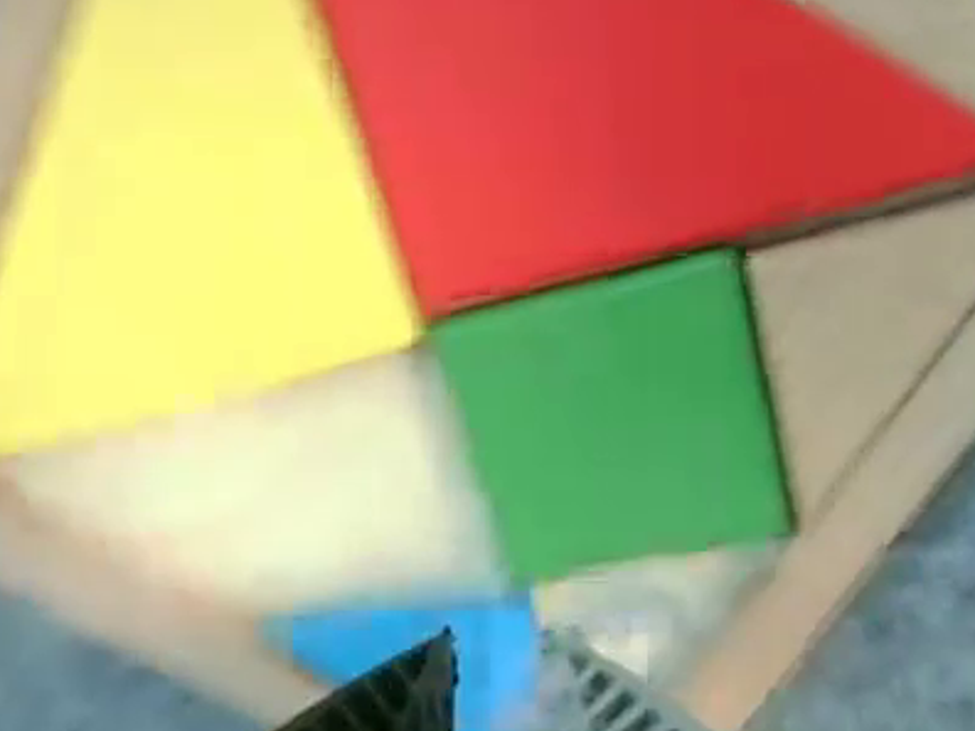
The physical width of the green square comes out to 3.6 centimetres.
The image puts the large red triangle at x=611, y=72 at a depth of 11.7 centimetres.
